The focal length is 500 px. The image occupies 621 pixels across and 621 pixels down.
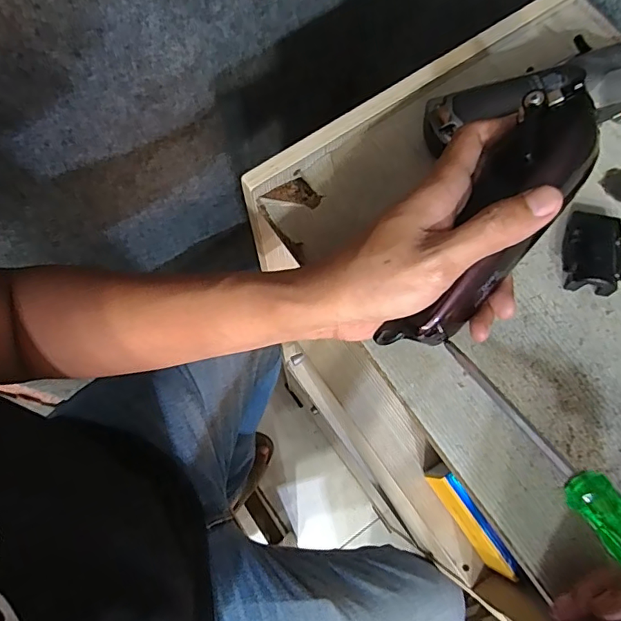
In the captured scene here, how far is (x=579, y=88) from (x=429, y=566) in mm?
620

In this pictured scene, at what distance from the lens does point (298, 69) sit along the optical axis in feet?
2.183

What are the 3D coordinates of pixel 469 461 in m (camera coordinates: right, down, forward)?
(0.096, 0.092, 0.298)

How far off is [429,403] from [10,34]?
44.4 centimetres

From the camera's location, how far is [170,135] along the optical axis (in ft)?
2.053

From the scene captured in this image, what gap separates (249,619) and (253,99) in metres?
0.636

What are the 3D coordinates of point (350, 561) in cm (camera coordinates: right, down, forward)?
(5.4, 33.7, 64.8)

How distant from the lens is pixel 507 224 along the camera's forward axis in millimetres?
252

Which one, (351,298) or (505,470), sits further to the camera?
(505,470)

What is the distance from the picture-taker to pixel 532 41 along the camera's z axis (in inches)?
15.37

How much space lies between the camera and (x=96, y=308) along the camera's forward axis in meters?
0.343

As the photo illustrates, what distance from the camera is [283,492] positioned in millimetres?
1141

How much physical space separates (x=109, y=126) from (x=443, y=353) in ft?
1.482

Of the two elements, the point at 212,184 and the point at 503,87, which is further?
the point at 212,184

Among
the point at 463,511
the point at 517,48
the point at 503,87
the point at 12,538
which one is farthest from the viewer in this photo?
the point at 463,511

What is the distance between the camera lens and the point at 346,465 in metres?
1.164

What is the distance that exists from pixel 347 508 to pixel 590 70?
1021 mm

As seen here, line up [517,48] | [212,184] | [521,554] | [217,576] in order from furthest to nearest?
[212,184] → [217,576] → [517,48] → [521,554]

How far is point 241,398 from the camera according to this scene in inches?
26.51

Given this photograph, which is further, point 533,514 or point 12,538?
point 533,514

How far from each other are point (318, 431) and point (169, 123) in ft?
2.634

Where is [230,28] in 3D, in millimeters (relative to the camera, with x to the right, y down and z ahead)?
(-87, -304, 557)

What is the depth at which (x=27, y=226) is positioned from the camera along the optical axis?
0.596 m
